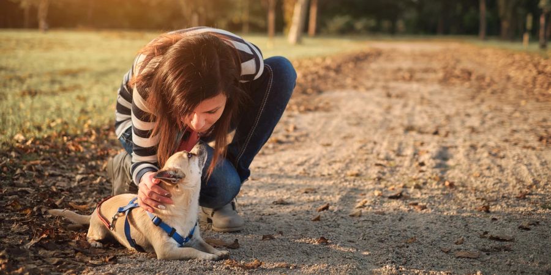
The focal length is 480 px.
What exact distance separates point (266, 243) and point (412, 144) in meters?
3.73

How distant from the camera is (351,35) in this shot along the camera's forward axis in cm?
5034

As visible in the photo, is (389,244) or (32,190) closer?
(389,244)

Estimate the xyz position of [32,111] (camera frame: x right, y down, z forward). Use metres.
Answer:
(-3.89, -0.42, 7.70)

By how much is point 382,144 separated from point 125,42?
919 inches

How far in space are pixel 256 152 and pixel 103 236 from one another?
1400 mm

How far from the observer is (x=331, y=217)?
4.30 meters

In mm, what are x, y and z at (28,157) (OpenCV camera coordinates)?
(-2775, 223, 5398)

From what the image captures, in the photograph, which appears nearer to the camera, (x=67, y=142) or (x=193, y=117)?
(x=193, y=117)

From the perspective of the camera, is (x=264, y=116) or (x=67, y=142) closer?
(x=264, y=116)

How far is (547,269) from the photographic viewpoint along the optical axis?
317 cm

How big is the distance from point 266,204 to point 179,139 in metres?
1.39

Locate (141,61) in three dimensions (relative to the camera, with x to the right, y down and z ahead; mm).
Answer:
(-882, -502, 3168)

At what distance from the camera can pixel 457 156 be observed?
6.10 metres

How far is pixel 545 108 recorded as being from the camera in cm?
908

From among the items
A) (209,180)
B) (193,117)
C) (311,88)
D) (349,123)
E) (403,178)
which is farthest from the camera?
(311,88)

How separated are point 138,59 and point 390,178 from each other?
3220 mm

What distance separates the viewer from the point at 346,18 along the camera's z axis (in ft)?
165

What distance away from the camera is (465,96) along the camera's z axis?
10.7 meters

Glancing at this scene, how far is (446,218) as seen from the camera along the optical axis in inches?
166

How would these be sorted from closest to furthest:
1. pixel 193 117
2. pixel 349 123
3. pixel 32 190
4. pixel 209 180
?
pixel 193 117 → pixel 209 180 → pixel 32 190 → pixel 349 123

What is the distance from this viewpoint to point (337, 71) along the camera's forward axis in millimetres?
15508

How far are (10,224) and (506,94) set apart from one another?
1035 centimetres
